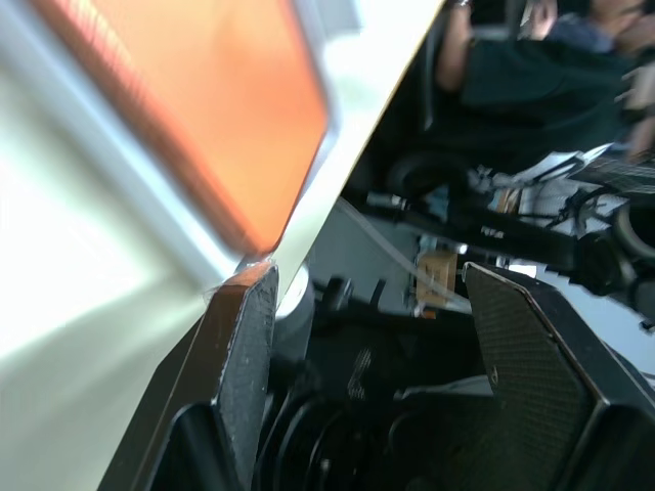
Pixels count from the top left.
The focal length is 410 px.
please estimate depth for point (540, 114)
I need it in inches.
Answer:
about 33.3 inches
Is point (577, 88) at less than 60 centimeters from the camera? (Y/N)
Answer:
N
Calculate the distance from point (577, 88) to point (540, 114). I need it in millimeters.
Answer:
about 83 millimeters
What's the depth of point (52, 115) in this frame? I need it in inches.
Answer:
about 3.9 inches
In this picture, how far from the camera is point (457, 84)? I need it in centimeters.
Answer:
about 86.9 centimeters
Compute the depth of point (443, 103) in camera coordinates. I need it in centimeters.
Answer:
about 89.2 centimeters
